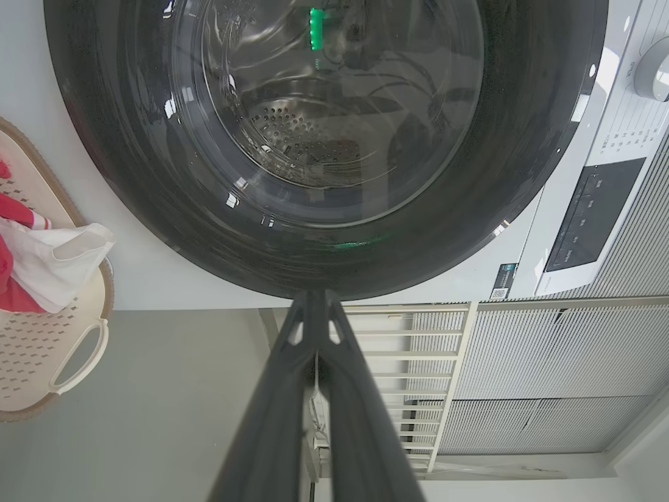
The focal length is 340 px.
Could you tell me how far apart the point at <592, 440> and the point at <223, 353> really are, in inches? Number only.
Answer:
116.7
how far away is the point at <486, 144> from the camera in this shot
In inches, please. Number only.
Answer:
14.2
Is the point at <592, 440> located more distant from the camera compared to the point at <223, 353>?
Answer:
Yes.
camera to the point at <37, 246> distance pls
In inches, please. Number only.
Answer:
14.1
